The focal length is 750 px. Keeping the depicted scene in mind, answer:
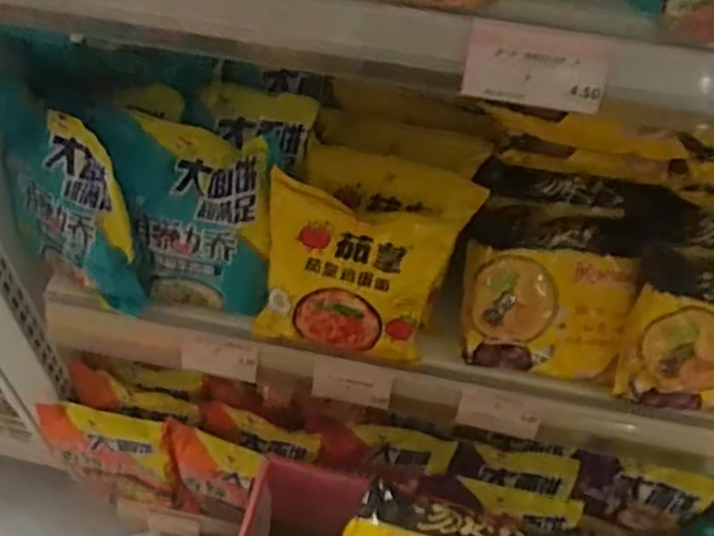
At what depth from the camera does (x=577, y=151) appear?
2.031ft

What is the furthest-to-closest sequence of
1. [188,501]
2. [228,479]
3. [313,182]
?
[188,501] → [228,479] → [313,182]

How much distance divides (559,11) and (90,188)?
0.378 metres

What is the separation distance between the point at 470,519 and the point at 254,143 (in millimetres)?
317

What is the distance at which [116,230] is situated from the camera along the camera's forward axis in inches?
23.20

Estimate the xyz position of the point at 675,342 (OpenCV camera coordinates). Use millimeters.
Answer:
(249, 58, 590)

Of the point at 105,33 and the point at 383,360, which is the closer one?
the point at 105,33

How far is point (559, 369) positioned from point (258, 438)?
0.363 meters

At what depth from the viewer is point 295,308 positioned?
0.609 metres

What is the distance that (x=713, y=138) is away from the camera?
21.96 inches

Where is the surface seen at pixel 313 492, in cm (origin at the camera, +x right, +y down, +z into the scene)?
(-4.9, 25.3, 84.3)

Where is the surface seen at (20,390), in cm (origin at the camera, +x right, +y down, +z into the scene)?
(-38.8, 14.1, 86.1)

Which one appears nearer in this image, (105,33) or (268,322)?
(105,33)

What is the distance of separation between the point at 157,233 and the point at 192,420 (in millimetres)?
318

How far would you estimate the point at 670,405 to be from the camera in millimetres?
606

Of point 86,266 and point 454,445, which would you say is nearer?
point 86,266

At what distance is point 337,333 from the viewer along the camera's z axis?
61.6 centimetres

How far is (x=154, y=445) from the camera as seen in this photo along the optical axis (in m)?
0.816

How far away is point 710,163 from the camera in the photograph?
572 mm

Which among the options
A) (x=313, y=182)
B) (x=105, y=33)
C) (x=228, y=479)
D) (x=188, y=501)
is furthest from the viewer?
(x=188, y=501)

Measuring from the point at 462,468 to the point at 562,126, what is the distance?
0.417 meters

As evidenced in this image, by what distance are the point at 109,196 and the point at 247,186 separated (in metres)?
0.109

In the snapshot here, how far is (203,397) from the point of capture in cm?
85.7
